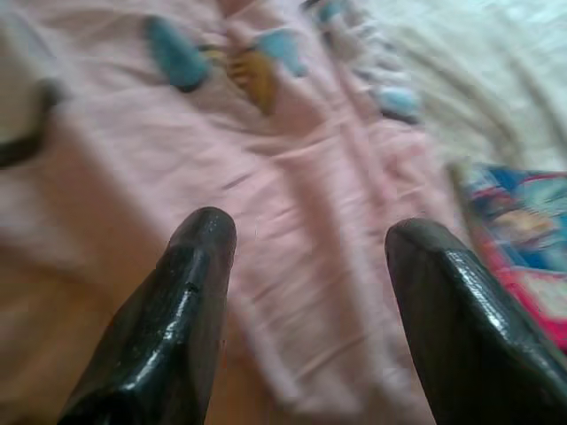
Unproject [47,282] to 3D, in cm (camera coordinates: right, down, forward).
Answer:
(-9.5, 2.8, 14.2)

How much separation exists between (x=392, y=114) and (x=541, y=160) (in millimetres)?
159

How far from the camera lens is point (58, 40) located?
188 millimetres

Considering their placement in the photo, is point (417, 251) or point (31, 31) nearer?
point (417, 251)

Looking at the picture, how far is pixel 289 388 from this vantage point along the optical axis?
0.553 feet

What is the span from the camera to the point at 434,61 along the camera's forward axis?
41.1 cm

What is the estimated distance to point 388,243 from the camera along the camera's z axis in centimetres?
10.3

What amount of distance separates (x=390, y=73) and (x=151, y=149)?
245 mm

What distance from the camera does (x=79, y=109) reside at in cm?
16.6

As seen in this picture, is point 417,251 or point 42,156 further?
point 42,156

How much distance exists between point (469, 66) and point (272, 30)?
271 millimetres

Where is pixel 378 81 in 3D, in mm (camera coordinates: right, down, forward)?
(83, -116, 320)

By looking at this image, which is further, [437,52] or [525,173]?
[437,52]

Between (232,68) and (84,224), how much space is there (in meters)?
0.155

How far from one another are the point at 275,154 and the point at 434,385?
0.178 m

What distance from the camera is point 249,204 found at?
0.201 m

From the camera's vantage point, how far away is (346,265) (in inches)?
7.74

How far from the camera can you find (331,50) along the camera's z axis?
1.077 feet

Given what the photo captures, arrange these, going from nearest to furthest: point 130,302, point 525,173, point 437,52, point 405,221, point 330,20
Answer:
point 130,302, point 405,221, point 525,173, point 330,20, point 437,52

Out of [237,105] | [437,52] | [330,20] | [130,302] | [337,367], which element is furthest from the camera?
[437,52]

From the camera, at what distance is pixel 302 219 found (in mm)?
208

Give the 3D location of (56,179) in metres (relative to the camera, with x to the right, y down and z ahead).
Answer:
(-0.096, -0.013, 0.148)

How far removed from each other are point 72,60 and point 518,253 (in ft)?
0.974
